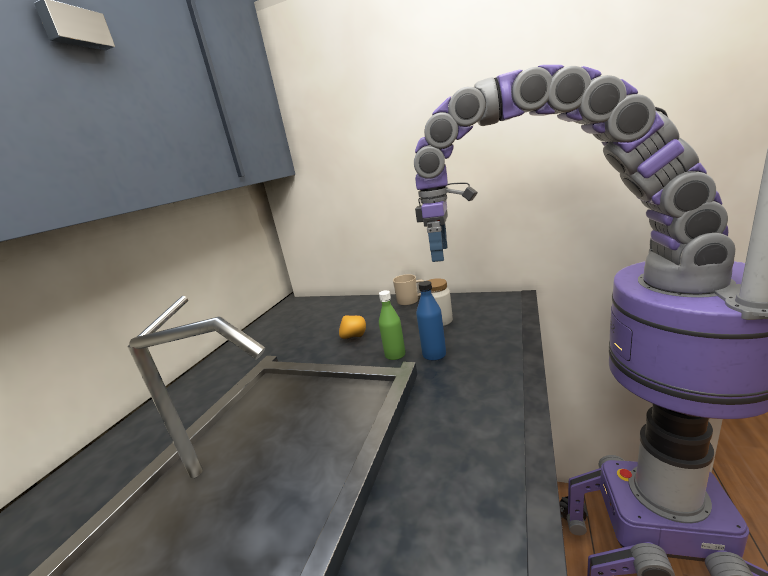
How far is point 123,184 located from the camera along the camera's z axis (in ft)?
2.674

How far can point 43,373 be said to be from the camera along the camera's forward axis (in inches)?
32.75

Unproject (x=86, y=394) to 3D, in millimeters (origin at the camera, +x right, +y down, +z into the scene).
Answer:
(-743, 266, 912)

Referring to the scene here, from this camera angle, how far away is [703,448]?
952mm

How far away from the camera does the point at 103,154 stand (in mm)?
778

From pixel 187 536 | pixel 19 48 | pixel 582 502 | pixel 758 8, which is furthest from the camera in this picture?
pixel 582 502

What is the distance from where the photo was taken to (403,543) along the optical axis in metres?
0.562

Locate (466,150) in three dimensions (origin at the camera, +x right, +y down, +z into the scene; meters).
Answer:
(0.274, -0.456, 1.211)

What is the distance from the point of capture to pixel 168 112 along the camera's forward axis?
925 mm

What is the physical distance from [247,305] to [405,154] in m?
0.837

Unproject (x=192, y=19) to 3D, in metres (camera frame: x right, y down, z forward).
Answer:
(-0.524, -0.735, 0.999)

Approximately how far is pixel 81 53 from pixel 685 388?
146.1 cm

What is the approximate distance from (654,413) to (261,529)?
3.391 ft

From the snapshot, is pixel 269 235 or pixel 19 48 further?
pixel 269 235

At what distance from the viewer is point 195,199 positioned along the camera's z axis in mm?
1235

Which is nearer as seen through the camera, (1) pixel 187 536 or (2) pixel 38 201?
(1) pixel 187 536

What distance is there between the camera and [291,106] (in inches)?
52.82

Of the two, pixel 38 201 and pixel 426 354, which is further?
pixel 426 354

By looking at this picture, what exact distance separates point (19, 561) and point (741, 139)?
73.32 inches

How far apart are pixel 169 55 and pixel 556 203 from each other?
118.1cm

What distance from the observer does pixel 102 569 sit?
57.9 centimetres

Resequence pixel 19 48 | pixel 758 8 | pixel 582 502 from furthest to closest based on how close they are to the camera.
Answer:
pixel 582 502 → pixel 758 8 → pixel 19 48

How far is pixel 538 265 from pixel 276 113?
3.587ft
